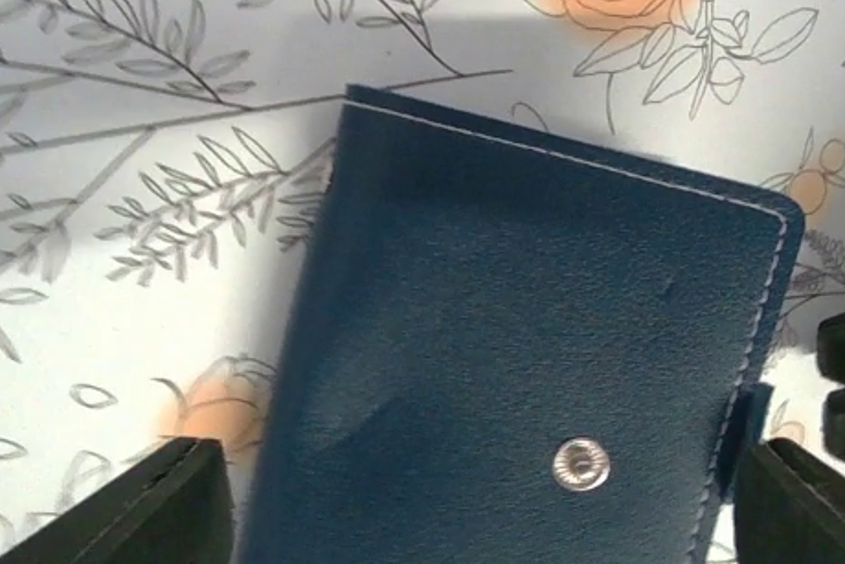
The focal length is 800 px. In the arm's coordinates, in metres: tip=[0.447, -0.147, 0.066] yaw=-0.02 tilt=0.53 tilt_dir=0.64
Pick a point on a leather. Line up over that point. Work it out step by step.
Leather: pixel (540, 289)
Where the gripper would land: (390, 382)
Gap right in the image ≈ 0.023 m
Gap up in the image ≈ 0.014 m
Image right, in the arm's axes = (cos(yaw), sin(yaw)) = (cos(-0.02), sin(-0.02)) = (1.000, -0.020)
Image up, in the arm's axes = (-sin(yaw), cos(yaw)) = (0.020, 1.000)
Move = gap right * image right + gap up * image up = 0.023 * (1.000, -0.020) + 0.014 * (0.020, 1.000) = (0.023, 0.014) m
New position = tip + move = (0.447, -0.147) + (0.023, 0.014) = (0.470, -0.133) m
Length of the move = sqrt(0.023^2 + 0.014^2) = 0.027 m
Lined up before moving (within 0.02 m)? 0.027 >= 0.02, so no
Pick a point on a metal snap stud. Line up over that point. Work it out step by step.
Metal snap stud: pixel (579, 467)
Where the gripper would land: (390, 382)
Gap right in the image ≈ 0.028 m
Gap up in the image ≈ -0.015 m
Image right, in the arm's axes = (cos(yaw), sin(yaw)) = (cos(-0.02), sin(-0.02)) = (1.000, -0.020)
Image up, in the arm's axes = (-sin(yaw), cos(yaw)) = (0.020, 1.000)
Move = gap right * image right + gap up * image up = 0.028 * (1.000, -0.020) + (-0.015) * (0.020, 1.000) = (0.028, -0.016) m
New position = tip + move = (0.447, -0.147) + (0.028, -0.016) = (0.475, -0.163) m
Length of the move = sqrt(0.028^2 + (-0.016)^2) = 0.032 m
Lined up before moving (within 0.02 m)? 0.032 >= 0.02, so no
